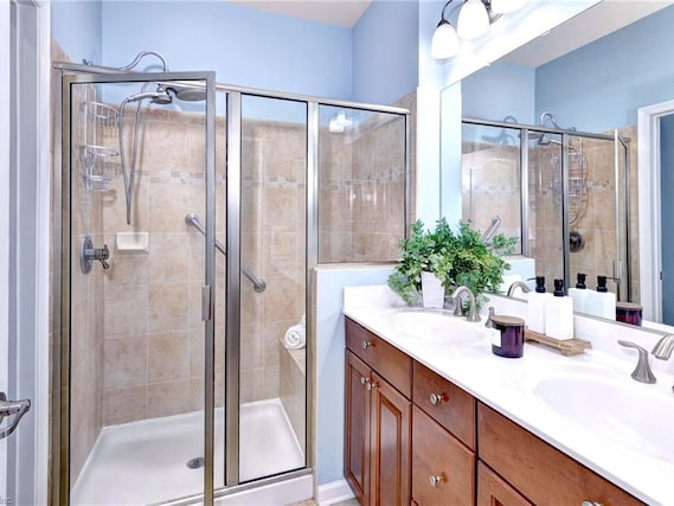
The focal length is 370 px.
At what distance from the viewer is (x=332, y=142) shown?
205 centimetres

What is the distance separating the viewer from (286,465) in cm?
182

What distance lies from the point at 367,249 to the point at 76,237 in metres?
1.31

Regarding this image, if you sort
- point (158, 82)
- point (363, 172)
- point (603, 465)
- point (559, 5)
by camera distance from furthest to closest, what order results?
point (363, 172) > point (158, 82) > point (559, 5) > point (603, 465)

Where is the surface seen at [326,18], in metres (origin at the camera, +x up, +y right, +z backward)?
(1.64, -0.07, -2.60)

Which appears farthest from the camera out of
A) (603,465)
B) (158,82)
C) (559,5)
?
(158,82)

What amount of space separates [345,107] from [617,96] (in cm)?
118

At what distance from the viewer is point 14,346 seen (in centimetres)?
119

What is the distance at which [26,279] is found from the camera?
126 centimetres

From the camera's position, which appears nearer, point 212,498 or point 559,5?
point 559,5

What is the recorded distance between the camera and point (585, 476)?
0.62 meters

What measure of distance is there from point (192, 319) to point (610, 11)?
1.91m

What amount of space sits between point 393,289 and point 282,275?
574 millimetres

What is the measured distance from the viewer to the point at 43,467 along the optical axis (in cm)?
136

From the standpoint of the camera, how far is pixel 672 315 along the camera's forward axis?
3.32 feet

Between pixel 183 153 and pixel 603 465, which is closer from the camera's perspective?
pixel 603 465

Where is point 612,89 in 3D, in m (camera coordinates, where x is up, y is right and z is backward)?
(0.52, 0.87, -1.15)

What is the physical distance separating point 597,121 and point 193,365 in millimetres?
1844

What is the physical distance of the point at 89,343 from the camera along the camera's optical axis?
1566 mm

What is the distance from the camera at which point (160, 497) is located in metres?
1.63

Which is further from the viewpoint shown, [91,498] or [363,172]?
[363,172]

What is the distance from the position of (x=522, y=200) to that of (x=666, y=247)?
585 mm

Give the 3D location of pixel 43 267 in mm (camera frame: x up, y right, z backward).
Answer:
(-50, -1035, -1348)
